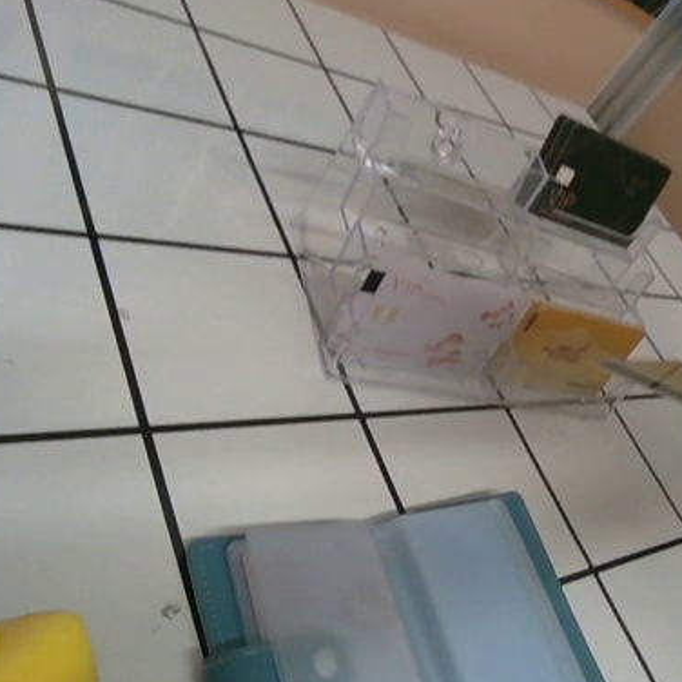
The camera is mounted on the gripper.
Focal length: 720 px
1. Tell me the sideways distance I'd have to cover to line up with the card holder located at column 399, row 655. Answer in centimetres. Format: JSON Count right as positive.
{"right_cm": -1.5}
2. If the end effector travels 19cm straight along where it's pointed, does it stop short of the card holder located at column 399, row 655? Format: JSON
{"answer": false}
